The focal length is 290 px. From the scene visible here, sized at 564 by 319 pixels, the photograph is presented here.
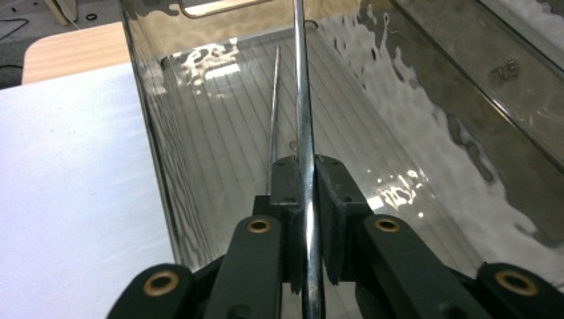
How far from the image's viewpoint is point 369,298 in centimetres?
6.9

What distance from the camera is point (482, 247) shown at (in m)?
0.17

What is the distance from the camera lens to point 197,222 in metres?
0.18

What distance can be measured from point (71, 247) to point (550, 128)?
0.923 feet

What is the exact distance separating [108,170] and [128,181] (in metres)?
0.02

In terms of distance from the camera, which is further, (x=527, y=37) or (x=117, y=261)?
(x=527, y=37)

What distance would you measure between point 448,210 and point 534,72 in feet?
0.29

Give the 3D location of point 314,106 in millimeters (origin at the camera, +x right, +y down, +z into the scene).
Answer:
(26, -41, 226)

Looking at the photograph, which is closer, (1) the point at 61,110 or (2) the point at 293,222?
(2) the point at 293,222

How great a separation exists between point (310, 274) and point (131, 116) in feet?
0.66

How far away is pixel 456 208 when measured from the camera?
17.7 cm

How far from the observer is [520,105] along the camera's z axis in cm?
16.6

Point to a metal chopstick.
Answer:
(301,100)

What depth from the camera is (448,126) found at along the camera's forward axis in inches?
6.42

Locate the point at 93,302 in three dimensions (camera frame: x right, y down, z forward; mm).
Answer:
(-103, 78, 158)

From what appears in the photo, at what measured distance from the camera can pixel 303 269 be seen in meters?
0.08

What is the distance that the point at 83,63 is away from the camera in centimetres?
28.1

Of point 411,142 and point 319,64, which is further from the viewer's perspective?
point 319,64
